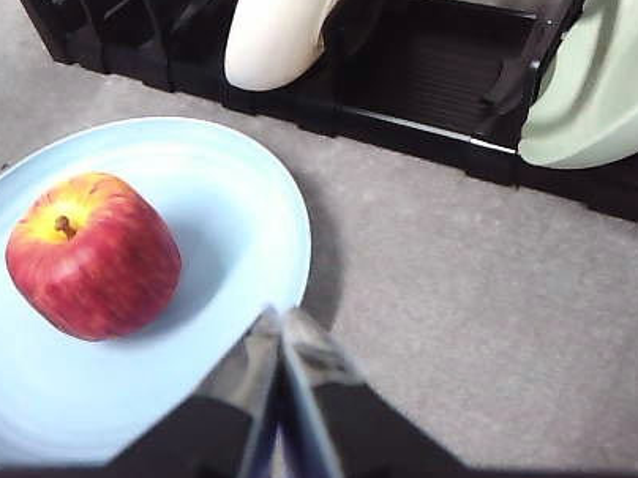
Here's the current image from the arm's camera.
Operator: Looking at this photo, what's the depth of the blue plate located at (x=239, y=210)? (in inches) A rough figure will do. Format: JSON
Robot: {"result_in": 14}
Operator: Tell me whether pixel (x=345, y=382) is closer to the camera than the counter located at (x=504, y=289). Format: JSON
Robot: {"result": true}
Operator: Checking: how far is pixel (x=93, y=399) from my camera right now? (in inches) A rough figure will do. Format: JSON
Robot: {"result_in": 13}
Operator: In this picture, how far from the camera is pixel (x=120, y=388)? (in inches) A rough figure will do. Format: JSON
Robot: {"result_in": 13}
